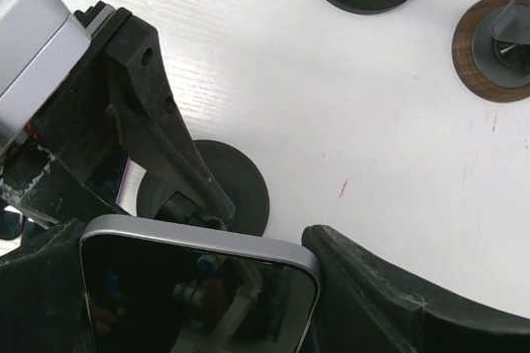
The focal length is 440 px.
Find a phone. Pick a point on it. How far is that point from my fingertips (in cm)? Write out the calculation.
Where the fingertips would meet: at (197, 226), depth: about 14.9 cm
Phone: at (203, 295), depth: about 12.6 cm
Ahead = object depth - fingertip depth = 12.6 - 14.9 = -2.3 cm
Right of the fingertips: about 0.2 cm
Down from the fingertips: about 1.7 cm
Total distance = sqrt(ahead^2 + right^2 + down^2) = sqrt((-2.3)^2 + 0.2^2 + 1.7^2) = 2.9 cm
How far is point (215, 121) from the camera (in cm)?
37.5
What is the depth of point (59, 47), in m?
0.118
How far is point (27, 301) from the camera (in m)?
0.091
